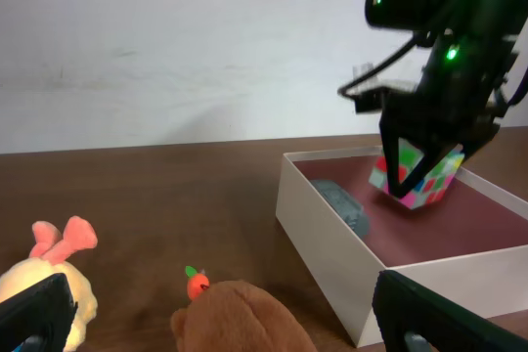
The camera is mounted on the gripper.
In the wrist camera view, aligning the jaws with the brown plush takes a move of 6 mm right and 87 mm down.
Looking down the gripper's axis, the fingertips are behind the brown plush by 62 mm.
